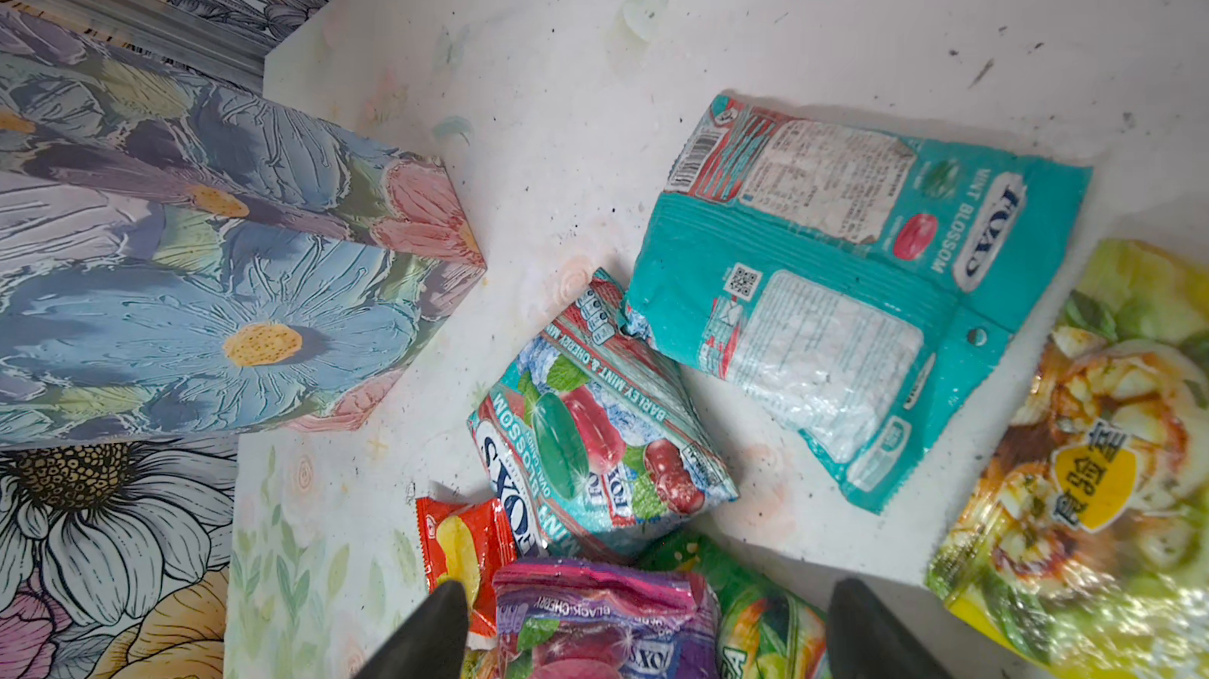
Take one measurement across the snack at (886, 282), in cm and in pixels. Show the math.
True span: about 14.9 cm
Opposite edges: (683, 151), (1000, 355)
Span in pixels = sqrt((1000 - 683)^2 + (355 - 151)^2) = 377 px
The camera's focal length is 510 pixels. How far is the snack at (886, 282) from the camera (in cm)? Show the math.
Distance = focal length * true span / span in pixels = 510 * 14.9 / 377 = 20.2 cm
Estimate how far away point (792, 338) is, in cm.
18.9
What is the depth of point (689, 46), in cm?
27.4
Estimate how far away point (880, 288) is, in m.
0.18
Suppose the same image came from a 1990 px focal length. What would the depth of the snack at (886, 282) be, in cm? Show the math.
Distance = focal length * true span / span in pixels = 1990 * 14.9 / 377 = 78.6 cm
